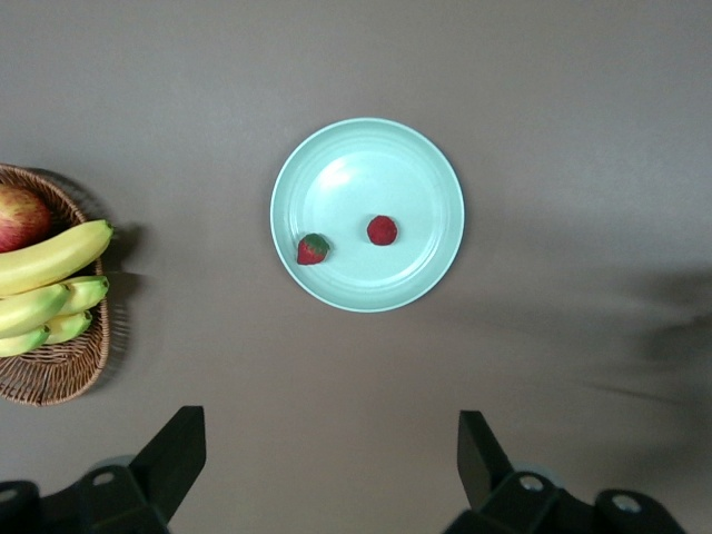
sensor-to-pixel x=658, y=46 distance:
0.408 m.
viewer distance to pixel x=437, y=280:
0.449 m.
depth to pixel x=197, y=337:
0.513 m.
pixel x=693, y=138 camera range:
0.423 m.
